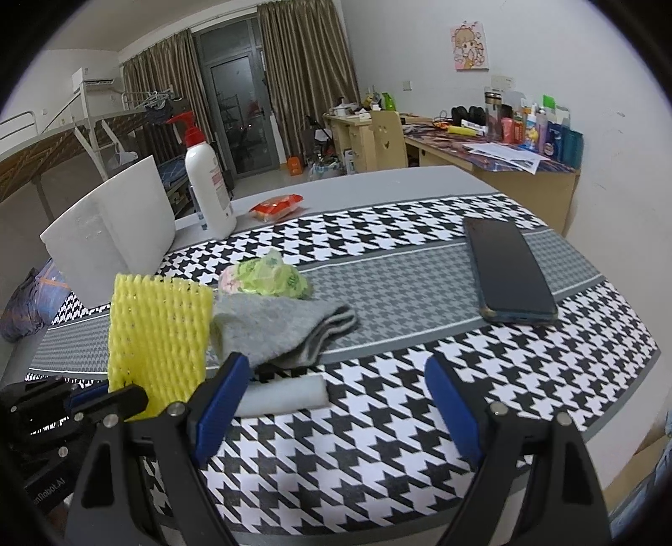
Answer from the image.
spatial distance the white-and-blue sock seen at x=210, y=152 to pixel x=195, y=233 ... not in this picture
red packet pixel ... x=275, y=206
depth at pixel x=298, y=500 ... 106 millimetres
Euclidean pixel x=172, y=111–pixel x=227, y=156 ... 1218 millimetres
the white foam roll seen at x=282, y=395 range from camera ... 151 millimetres
